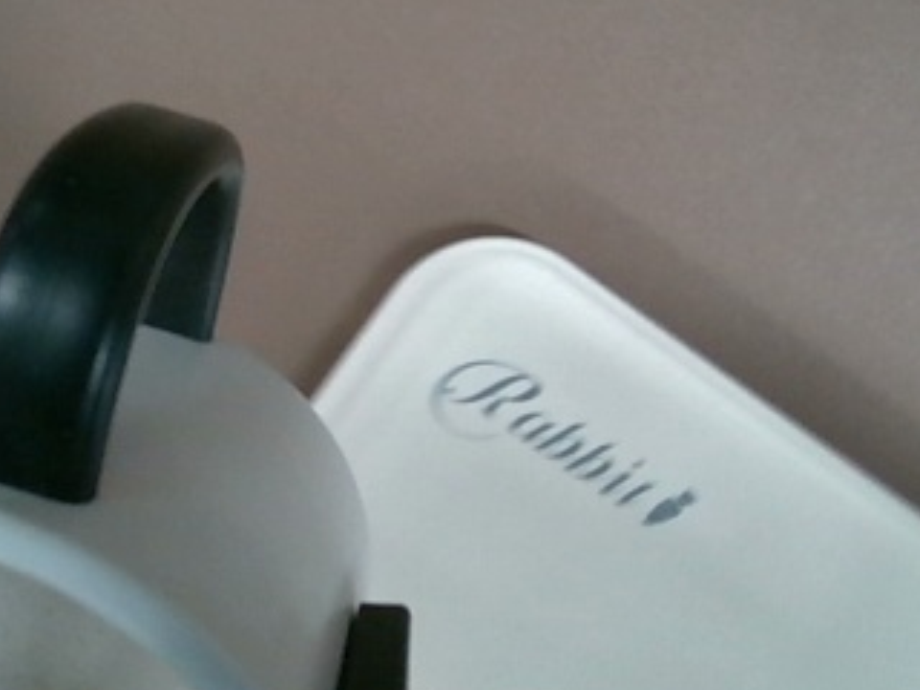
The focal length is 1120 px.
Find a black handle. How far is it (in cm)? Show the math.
Pixel: (119, 228)
Opposite edges: (41, 492), (156, 106)
Span in pixels = √((156 − 41)² + (492 − 106)²) = 403 px
Real span ≈ 4.3 cm
Distance = focal length × real span / span in pixels = 1120 × 4.3 / 403 = 12.0 cm
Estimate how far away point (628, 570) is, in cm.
34.8
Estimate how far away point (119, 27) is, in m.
0.310
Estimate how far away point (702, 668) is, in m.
0.357
